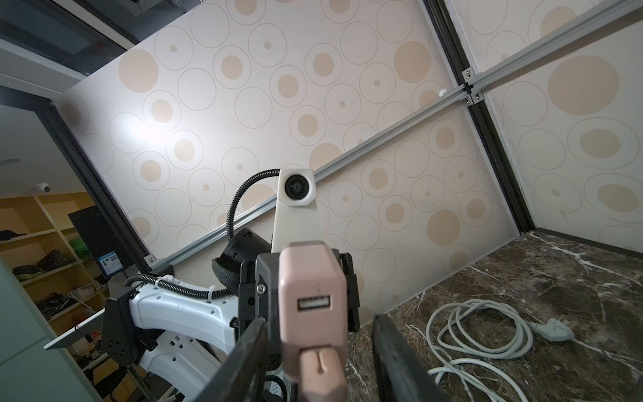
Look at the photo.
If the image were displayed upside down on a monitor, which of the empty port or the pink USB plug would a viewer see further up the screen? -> the pink USB plug
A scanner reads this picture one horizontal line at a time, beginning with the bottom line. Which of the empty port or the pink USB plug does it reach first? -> the pink USB plug
